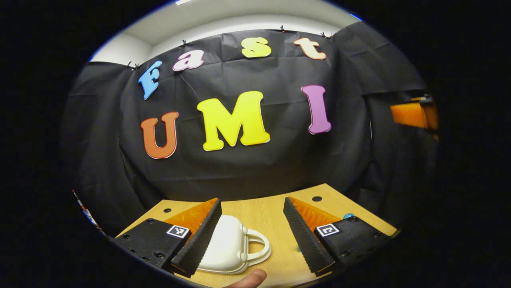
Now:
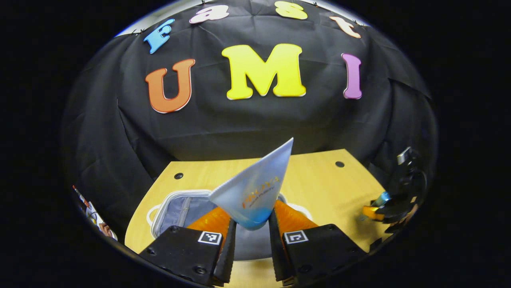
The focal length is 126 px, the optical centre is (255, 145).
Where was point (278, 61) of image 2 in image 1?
[242, 111]
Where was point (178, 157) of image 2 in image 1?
[169, 197]
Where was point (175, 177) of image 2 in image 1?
[164, 210]
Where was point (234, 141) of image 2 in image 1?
[213, 186]
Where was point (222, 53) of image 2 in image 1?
[198, 108]
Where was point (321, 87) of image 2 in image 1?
[284, 130]
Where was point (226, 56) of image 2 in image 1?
[201, 110]
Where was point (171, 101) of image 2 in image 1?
[161, 149]
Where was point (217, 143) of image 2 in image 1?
[199, 187]
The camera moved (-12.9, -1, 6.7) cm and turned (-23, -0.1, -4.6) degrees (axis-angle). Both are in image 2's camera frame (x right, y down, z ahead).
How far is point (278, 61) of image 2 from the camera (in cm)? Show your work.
Match in image 1: (242, 111)
Lens distortion: too large to triangulate
Depth by eye ≈ 40.3 cm
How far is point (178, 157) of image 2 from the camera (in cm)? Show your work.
Match in image 1: (169, 197)
Lens distortion: too large to triangulate
Depth by eye ≈ 61.7 cm
